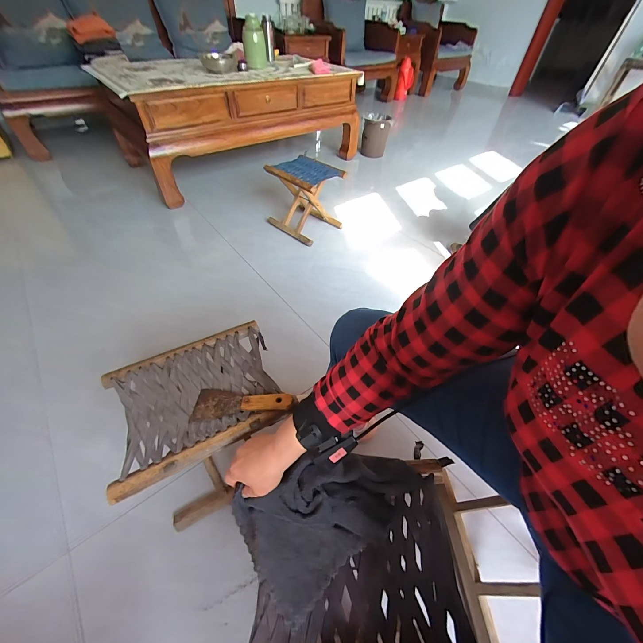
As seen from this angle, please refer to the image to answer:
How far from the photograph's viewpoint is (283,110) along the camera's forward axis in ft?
5.981

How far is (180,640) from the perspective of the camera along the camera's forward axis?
1.754ft

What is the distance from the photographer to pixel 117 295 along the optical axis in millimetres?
1175

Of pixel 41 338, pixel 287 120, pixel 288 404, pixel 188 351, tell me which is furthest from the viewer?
pixel 287 120

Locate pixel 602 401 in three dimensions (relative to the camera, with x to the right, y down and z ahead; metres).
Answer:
(0.175, 0.050, 0.178)

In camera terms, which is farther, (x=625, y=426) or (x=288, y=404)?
(x=288, y=404)

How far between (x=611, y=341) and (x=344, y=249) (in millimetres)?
1314

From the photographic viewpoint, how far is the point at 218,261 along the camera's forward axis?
1.425 m

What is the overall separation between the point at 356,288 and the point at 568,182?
1068 mm

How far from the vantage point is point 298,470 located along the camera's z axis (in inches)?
16.89

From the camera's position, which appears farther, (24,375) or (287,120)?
(287,120)

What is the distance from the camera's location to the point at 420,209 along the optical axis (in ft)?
5.715

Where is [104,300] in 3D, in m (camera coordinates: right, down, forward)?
(-0.880, -0.083, 1.153)

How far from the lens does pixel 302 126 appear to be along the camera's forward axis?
186.4cm

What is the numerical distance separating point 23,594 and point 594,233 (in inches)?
41.07

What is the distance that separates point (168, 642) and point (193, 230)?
174.6 centimetres

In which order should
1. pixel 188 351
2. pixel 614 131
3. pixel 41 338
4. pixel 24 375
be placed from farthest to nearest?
pixel 41 338
pixel 24 375
pixel 188 351
pixel 614 131

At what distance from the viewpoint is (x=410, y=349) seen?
0.302m

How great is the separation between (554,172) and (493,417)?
0.336m

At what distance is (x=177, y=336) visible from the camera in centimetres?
112.2

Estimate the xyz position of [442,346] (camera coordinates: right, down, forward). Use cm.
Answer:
(11.7, 2.5, 27.4)

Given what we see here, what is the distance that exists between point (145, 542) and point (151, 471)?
12.99 inches

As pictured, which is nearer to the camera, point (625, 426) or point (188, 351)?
point (625, 426)
